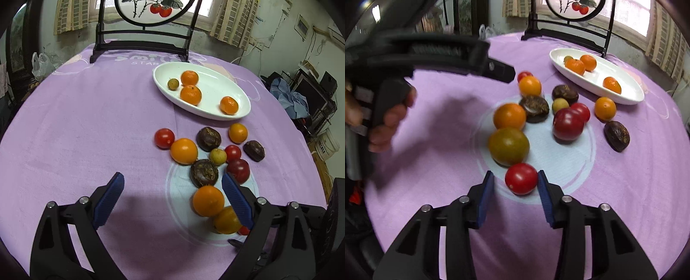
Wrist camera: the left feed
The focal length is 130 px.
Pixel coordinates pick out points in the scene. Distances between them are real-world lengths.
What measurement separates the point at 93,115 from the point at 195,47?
3.528ft

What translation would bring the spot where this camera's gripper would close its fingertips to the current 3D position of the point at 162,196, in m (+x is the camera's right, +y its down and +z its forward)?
(-0.013, 0.039, 0.020)

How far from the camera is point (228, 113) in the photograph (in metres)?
0.261

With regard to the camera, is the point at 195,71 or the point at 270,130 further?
the point at 195,71

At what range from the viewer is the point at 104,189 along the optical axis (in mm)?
80

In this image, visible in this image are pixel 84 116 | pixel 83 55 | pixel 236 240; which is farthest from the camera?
pixel 83 55

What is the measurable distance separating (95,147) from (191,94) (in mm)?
192

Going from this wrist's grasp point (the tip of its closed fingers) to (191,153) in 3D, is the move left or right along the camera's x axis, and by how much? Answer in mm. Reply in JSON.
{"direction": "right", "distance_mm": 25}

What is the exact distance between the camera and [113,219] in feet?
0.388

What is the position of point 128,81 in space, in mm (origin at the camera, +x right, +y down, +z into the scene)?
(-105, -132, 286)

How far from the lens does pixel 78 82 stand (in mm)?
248

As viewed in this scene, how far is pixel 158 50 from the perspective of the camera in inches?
16.62

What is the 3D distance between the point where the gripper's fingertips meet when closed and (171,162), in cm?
5.3

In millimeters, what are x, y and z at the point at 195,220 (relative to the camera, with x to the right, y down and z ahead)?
(29, 103, 138)

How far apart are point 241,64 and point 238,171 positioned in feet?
4.145

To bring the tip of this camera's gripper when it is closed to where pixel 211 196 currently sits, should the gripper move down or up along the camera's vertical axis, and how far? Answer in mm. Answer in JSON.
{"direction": "down", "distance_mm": 30}

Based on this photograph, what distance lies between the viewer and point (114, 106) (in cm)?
22.7

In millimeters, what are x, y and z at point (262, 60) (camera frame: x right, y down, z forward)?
(924, -781, 956)

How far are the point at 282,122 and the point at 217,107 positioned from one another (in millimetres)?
293

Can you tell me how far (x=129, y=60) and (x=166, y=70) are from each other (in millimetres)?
141

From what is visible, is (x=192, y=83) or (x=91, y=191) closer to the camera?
(x=91, y=191)

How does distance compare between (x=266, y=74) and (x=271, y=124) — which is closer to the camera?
(x=271, y=124)

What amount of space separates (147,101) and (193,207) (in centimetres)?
20.5

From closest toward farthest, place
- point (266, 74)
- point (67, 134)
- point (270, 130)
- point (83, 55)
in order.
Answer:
point (67, 134) < point (270, 130) < point (83, 55) < point (266, 74)

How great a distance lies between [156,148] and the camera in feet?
0.634

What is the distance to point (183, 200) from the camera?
15.3cm

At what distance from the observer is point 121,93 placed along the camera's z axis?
254 mm
